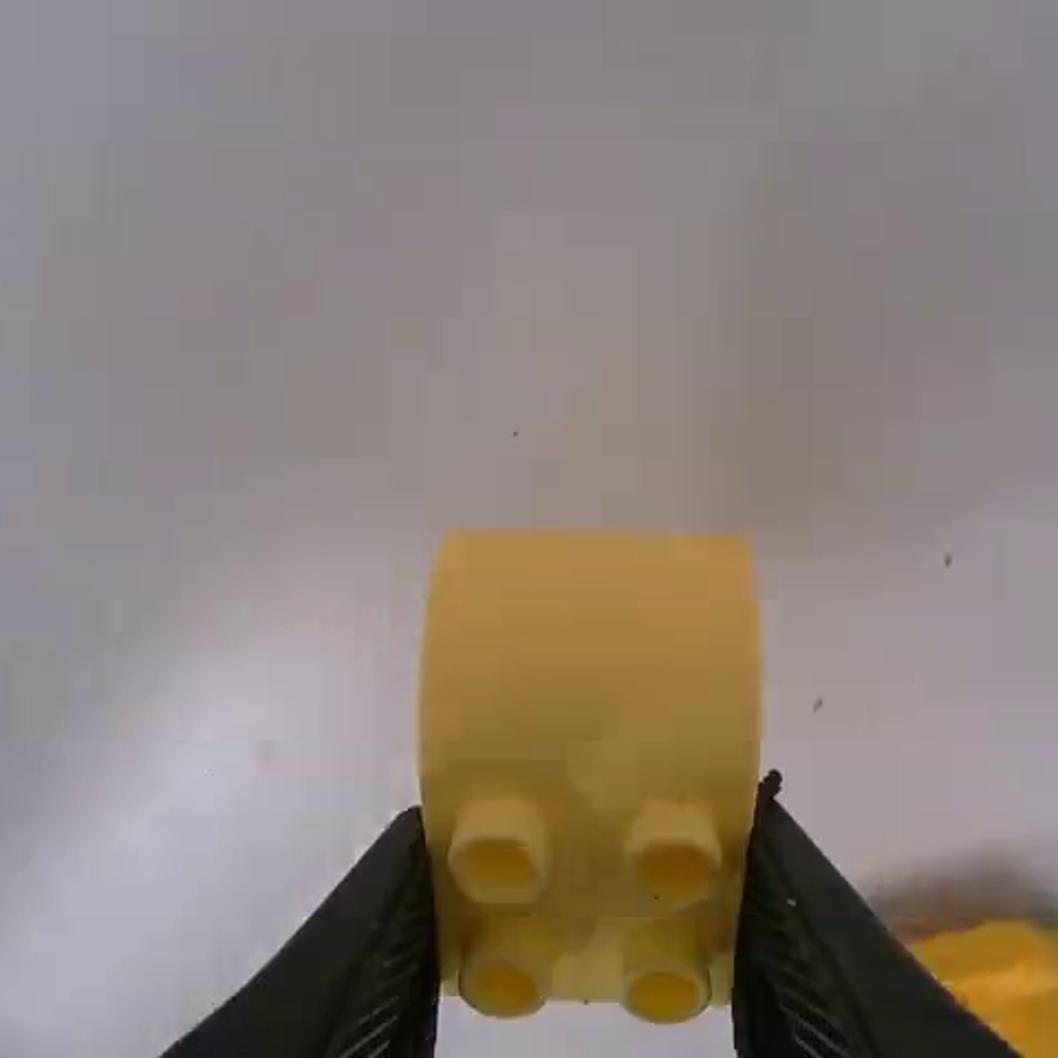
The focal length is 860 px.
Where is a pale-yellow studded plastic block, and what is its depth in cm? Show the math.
Pixel: (594, 673)
Edges: (581, 999), (595, 534)
Size in pixels = √((595 − 581)² + (999 − 534)²) = 465 px
True size ≈ 4.7 cm
Distance from the camera = focal length × true size / size in pixels = 860 × 4.7 / 465 = 8.7 cm
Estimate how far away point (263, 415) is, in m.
0.131
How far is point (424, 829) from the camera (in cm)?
8.4
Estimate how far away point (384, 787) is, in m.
0.158
